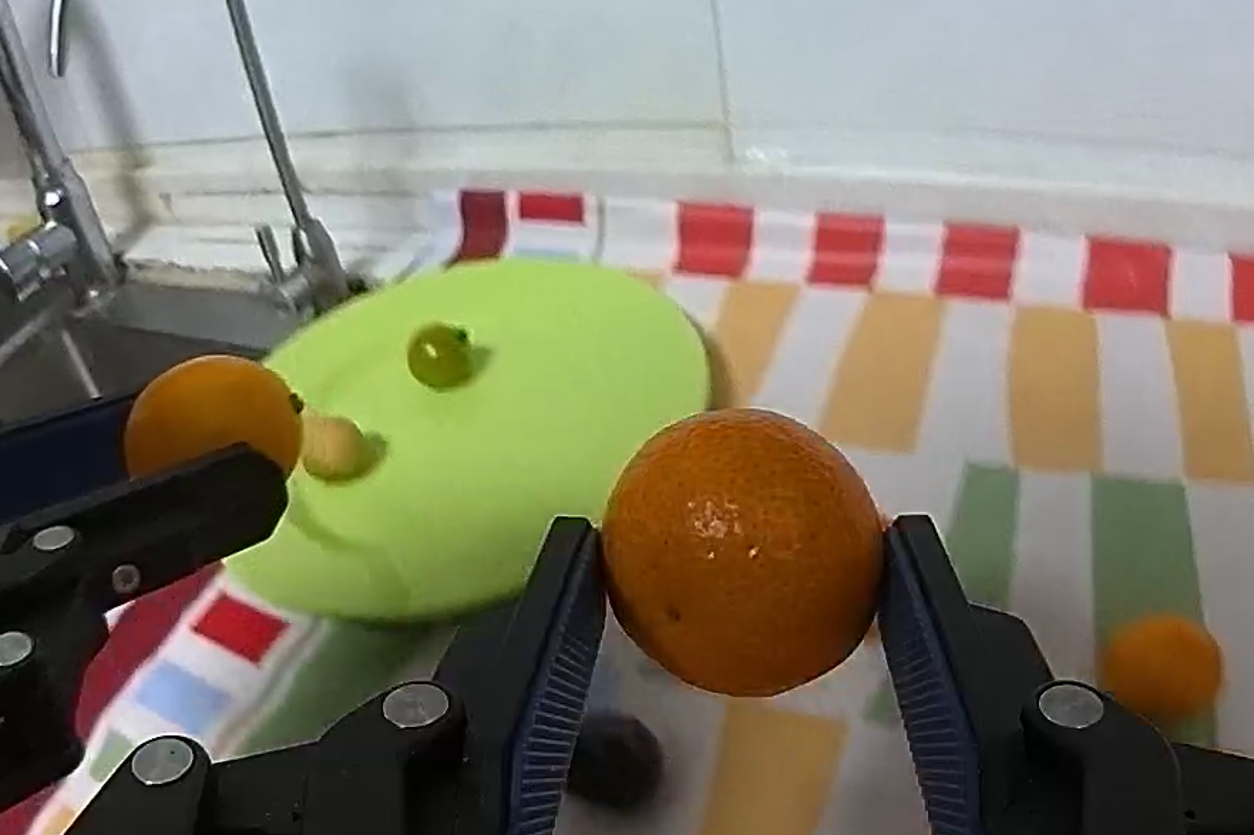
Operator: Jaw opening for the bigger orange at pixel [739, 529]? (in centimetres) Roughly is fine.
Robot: 4 cm
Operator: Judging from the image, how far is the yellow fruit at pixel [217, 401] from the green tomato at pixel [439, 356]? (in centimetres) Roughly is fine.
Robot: 22 cm
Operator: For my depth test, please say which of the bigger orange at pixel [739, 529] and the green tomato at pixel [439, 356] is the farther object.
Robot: the green tomato
